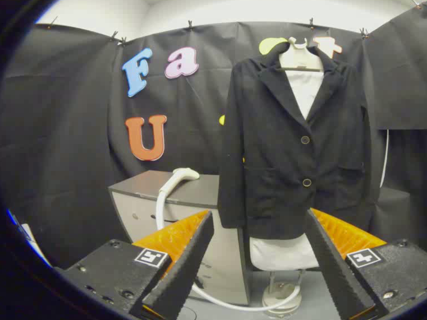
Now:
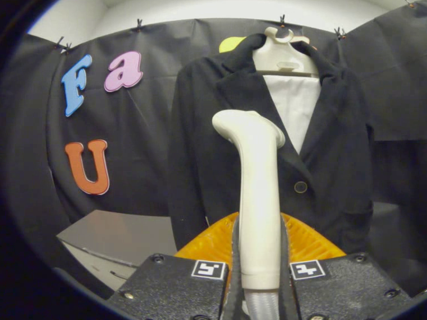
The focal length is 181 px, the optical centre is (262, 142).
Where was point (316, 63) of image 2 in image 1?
[322, 62]
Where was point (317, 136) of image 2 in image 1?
[317, 108]
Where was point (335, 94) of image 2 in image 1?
[331, 83]
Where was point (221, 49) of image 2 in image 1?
[260, 48]
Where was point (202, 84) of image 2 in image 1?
[248, 76]
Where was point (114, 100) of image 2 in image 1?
[173, 85]
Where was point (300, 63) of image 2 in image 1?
[312, 62]
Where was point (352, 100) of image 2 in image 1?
[347, 87]
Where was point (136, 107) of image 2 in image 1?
[193, 91]
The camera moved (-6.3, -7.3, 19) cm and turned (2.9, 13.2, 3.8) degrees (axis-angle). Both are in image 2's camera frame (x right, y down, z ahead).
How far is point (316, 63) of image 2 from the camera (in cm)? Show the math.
Same point in image 1: (322, 62)
Lens distortion: too large to triangulate
Depth ≈ 33.8 cm
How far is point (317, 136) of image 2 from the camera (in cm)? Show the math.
Same point in image 1: (317, 108)
Lens distortion: too large to triangulate
Depth ≈ 30.1 cm
